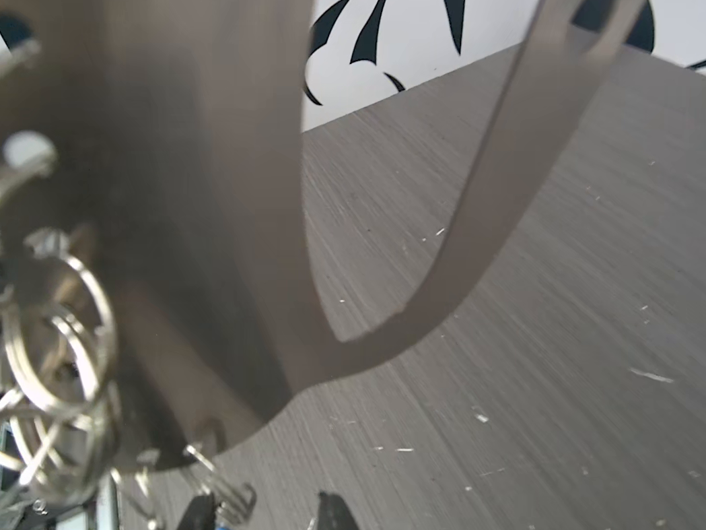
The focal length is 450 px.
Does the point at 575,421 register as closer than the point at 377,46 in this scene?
Yes

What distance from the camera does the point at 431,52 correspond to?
0.709 m

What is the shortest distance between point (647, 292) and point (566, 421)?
0.132m

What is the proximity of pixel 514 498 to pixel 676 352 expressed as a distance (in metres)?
0.159

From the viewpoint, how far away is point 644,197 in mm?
471

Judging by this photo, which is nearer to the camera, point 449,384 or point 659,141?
point 449,384

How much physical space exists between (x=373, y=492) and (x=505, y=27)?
27.10 inches

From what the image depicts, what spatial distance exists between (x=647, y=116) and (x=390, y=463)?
46.5 cm

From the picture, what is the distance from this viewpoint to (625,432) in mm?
327

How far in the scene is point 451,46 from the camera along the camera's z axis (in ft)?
2.368

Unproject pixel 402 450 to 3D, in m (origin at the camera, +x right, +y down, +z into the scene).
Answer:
(0.029, 0.118, 0.322)

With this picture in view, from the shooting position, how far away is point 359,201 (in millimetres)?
497

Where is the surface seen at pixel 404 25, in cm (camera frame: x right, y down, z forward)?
(6.5, -32.0, 66.2)

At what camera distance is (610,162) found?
50.8 cm

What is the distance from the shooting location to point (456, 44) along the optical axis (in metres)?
0.722

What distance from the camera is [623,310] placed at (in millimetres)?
389
